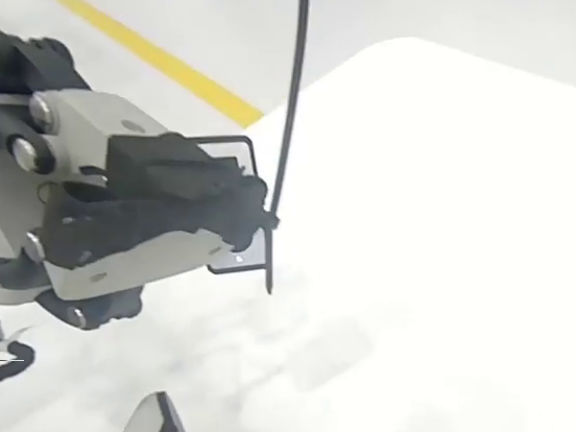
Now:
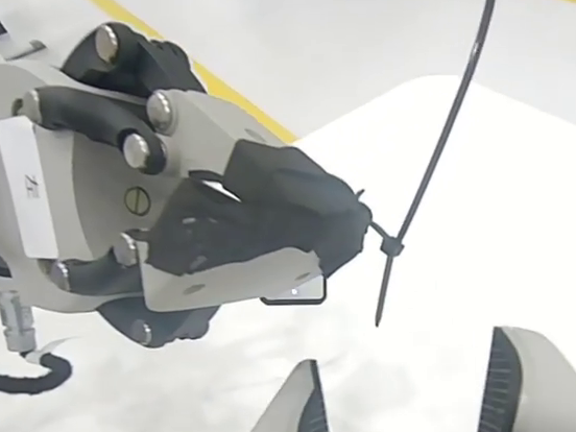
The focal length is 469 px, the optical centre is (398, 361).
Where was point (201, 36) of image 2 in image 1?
[165, 22]
